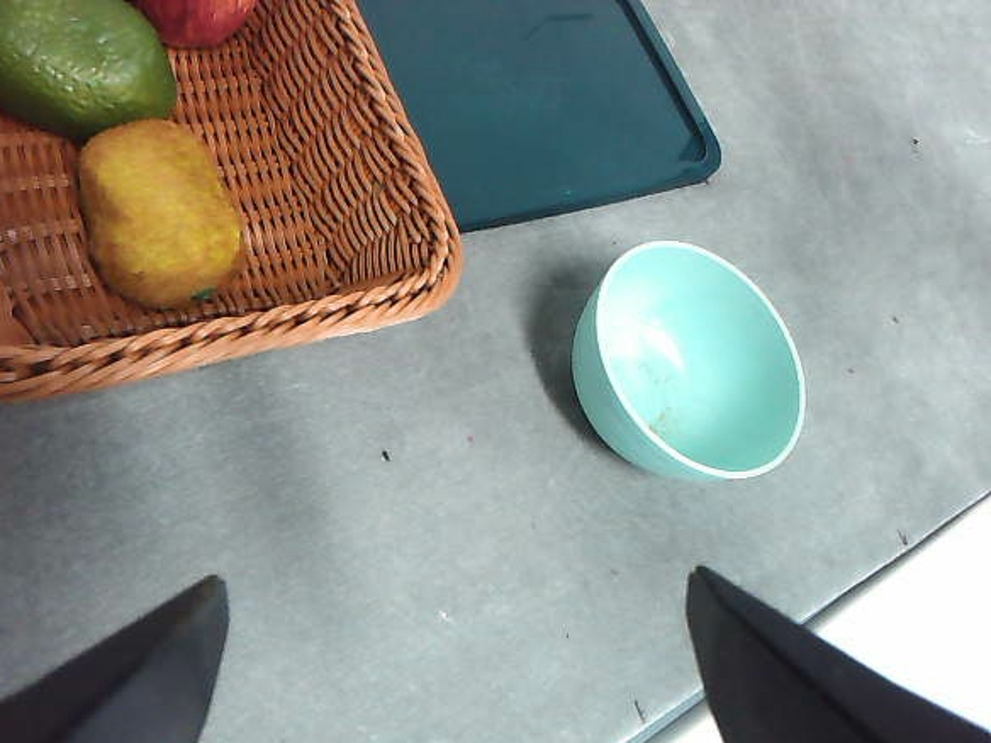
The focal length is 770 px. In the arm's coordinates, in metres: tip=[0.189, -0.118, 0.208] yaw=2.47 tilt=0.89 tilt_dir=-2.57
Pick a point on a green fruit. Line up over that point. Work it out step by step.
Green fruit: pixel (63, 58)
Where the gripper would land: (271, 713)
Offset right in the image ≈ -0.109 m
Offset up in the image ≈ 0.207 m
Image right, in the arm's axes = (cos(yaw), sin(yaw)) = (cos(2.47), sin(2.47)) = (-0.783, 0.622)
Image up, in the arm's axes = (-sin(yaw), cos(yaw)) = (-0.622, -0.783)
Move = offset right × image right + offset up × image up = -0.109 × (-0.783, 0.622) + 0.207 × (-0.622, -0.783) = (-0.043, -0.230) m
Goal = tip + move = (0.189, -0.118) + (-0.043, -0.230) = (0.146, -0.348) m
Length of the move = √((-0.043)² + (-0.230)²) = 0.234 m
Lined up before the move (within 0.02 m)? 0.234 ≥ 0.02, so no
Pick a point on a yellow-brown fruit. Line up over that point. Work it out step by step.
Yellow-brown fruit: pixel (162, 211)
Where the gripper would land: (271, 713)
Offset right in the image ≈ -0.066 m
Offset up in the image ≈ 0.156 m
Image right, in the arm's axes = (cos(yaw), sin(yaw)) = (cos(2.47), sin(2.47)) = (-0.783, 0.622)
Image up, in the arm's axes = (-sin(yaw), cos(yaw)) = (-0.622, -0.783)
Move = offset right × image right + offset up × image up = -0.066 × (-0.783, 0.622) + 0.156 × (-0.622, -0.783) = (-0.045, -0.163) m
Goal = tip + move = (0.189, -0.118) + (-0.045, -0.163) = (0.144, -0.281) m
Length of the move = √((-0.045)² + (-0.163)²) = 0.169 m
Lined up before the move (within 0.02 m)? 0.169 ≥ 0.02, so no
